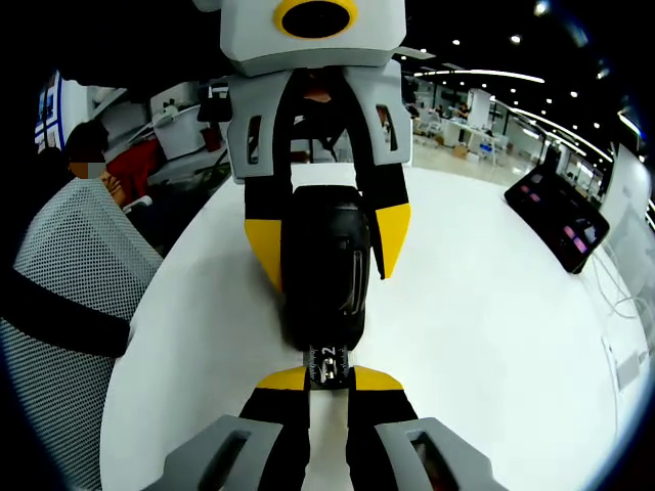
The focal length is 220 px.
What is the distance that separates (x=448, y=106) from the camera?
3.640 meters

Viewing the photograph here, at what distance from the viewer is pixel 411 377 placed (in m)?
0.125

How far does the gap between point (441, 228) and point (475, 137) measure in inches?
177.49

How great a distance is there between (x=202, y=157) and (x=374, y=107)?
3.619 feet

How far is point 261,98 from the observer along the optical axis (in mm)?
86

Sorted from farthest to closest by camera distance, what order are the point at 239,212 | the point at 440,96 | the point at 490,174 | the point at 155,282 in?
the point at 440,96 > the point at 490,174 > the point at 239,212 > the point at 155,282

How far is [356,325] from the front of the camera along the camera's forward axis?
0.402 feet

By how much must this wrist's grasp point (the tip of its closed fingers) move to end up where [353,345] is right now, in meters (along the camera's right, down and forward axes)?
(0.011, -0.008, 0.005)

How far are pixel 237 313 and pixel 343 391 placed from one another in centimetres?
10.4

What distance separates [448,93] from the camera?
341.8cm

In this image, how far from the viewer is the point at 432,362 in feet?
0.431

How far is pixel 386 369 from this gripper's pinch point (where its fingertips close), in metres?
0.037

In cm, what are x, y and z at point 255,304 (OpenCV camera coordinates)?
(-6.2, 3.6, 17.3)

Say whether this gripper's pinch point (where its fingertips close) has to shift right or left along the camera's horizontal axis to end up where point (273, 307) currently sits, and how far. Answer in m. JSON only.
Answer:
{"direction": "left", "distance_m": 0.050}

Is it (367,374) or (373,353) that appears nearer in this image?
(367,374)

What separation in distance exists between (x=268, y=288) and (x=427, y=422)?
16.3cm

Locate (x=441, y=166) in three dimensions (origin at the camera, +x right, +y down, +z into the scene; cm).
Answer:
(158.5, -135.0, 256.0)

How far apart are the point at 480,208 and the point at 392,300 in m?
0.269

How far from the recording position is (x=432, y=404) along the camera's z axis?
0.356 feet

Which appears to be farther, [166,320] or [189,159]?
[189,159]

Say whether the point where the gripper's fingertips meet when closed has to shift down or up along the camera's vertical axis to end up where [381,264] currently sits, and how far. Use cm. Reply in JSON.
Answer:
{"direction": "up", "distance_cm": 6.0}

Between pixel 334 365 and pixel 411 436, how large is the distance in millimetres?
75

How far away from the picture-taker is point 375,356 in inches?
5.47

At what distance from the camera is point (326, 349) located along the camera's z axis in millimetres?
125

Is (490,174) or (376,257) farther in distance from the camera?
(490,174)

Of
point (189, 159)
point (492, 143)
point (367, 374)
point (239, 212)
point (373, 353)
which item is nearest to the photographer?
point (367, 374)

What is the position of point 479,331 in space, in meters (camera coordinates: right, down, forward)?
(0.126, 0.059, 0.144)
